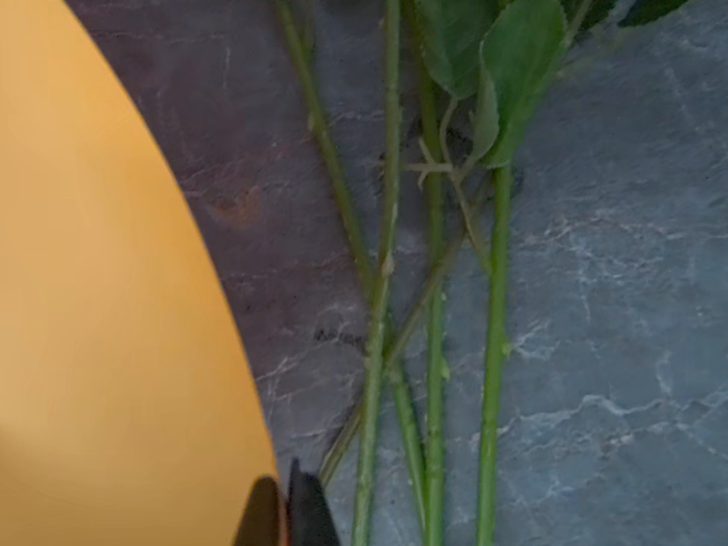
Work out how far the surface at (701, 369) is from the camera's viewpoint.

Close to 20.6 cm.

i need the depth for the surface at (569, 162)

20.7 cm or so.

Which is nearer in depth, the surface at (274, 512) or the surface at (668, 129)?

The surface at (274, 512) is closest.

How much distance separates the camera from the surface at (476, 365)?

21.1 cm or so.

